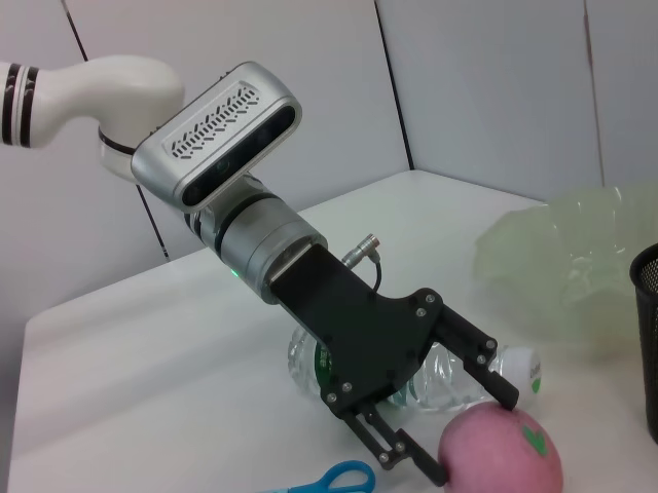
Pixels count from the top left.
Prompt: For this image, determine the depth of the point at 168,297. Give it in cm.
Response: 76.5 cm.

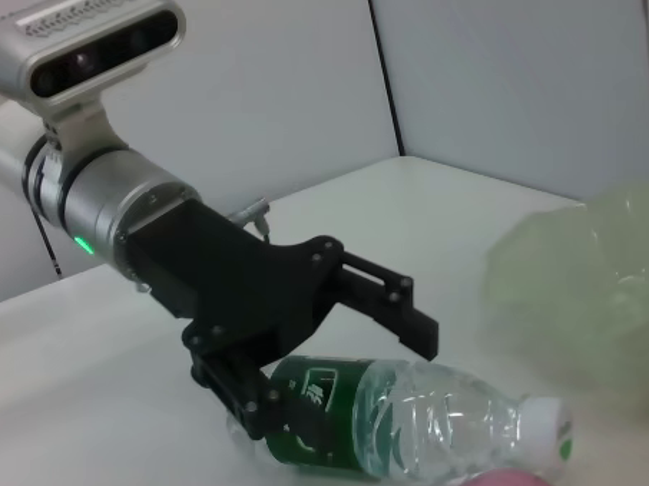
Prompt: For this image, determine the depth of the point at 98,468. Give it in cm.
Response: 53.1 cm.

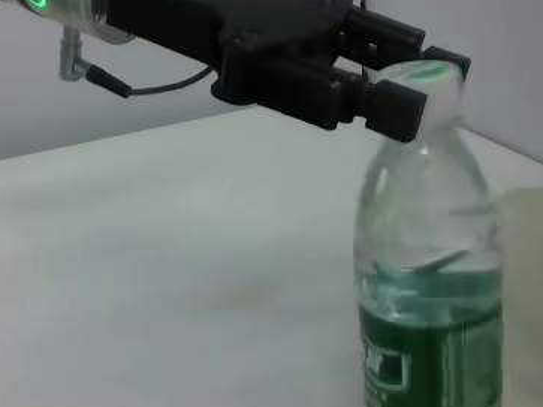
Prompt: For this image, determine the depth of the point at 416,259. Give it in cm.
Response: 35.7 cm.

